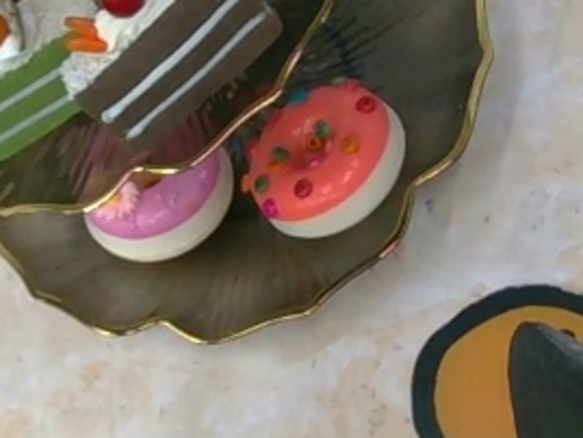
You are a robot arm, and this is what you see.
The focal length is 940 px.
Question: So how far away from us is the spot at pixel <24, 237> in this picture? Answer in millimetres.
Answer: I'd say 425 mm.

Question: Estimate, in the real 3D scene, the distance from the spot at pixel <423, 31> to the spot at pixel <462, 163>. Answer in millimetres.
Answer: About 60 mm, straight-line.

Question: Distance of the spot at pixel <161, 228> relative to the spot at pixel <113, 74>? Answer in millimetres.
Answer: ~122 mm

Question: Tell me the distance from the viewpoint to the spot at pixel <462, 163>. Answer in millimetres.
Answer: I'd say 408 mm.

Question: How far back from the lens is the spot at pixel <423, 31>? Answer in millimetres.
Answer: Looks like 407 mm.

